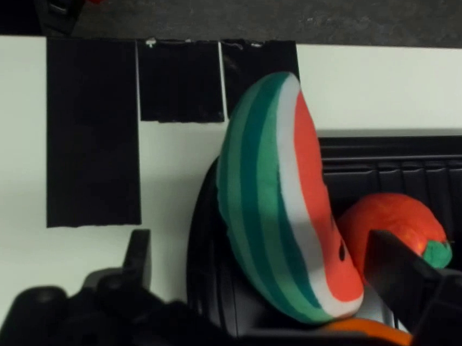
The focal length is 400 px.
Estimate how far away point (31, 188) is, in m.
0.21
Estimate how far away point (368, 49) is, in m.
0.27
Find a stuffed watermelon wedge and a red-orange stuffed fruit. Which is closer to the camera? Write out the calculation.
Stuffed watermelon wedge: pixel (280, 209), depth ≈ 15.8 cm
Red-orange stuffed fruit: pixel (393, 219), depth ≈ 20.2 cm
Comparison: 15.8 < 20.2
Closer to the camera: stuffed watermelon wedge
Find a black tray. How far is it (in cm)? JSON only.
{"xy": [416, 152], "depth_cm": 23.5}
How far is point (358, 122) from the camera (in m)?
0.26
